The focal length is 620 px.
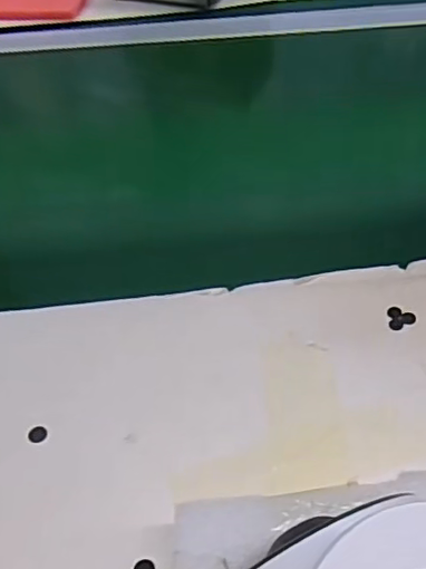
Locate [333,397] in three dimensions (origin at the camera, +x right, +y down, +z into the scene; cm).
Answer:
(7.3, 6.9, 36.2)

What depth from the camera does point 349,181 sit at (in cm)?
126.3

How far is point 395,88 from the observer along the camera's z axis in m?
1.226

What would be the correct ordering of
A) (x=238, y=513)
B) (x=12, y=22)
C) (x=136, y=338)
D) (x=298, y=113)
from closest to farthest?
(x=238, y=513) < (x=136, y=338) < (x=12, y=22) < (x=298, y=113)

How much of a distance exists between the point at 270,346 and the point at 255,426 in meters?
0.059

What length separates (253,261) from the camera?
1262mm

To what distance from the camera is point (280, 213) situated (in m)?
1.252

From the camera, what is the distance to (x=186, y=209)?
1229 mm

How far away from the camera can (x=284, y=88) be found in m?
1.173

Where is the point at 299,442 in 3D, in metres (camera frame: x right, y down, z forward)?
(0.050, 0.091, 0.344)

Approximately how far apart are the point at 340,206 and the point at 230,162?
0.243 m

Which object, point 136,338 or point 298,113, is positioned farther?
point 298,113

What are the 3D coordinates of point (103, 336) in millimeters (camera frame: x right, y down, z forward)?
(-67, 35, 404)

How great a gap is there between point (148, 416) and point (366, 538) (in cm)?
21.3

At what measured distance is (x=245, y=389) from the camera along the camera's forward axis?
372 mm

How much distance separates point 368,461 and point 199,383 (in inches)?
4.45

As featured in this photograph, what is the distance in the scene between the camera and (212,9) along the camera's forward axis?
76.1cm

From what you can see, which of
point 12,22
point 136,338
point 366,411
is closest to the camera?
point 366,411

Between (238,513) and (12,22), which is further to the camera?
(12,22)

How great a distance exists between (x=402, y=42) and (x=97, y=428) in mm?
1073

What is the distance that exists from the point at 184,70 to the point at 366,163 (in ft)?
1.284

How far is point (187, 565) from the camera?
0.882 feet

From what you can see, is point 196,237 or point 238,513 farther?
point 196,237
